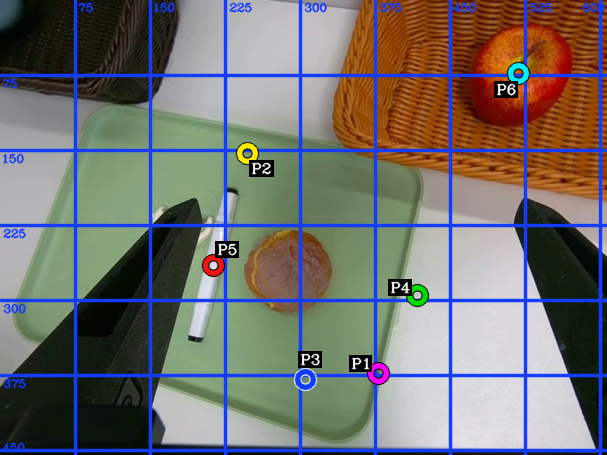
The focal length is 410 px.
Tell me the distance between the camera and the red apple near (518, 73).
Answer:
around 32.0 centimetres
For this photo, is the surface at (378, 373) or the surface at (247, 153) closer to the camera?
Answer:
the surface at (378, 373)
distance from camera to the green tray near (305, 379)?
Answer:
around 37.5 centimetres
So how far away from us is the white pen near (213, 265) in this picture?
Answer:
around 40.6 centimetres
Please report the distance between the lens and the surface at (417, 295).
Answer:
around 37.6 centimetres
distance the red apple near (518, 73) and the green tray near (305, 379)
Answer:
around 31.9 centimetres
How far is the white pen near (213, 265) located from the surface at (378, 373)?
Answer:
around 18.6 centimetres
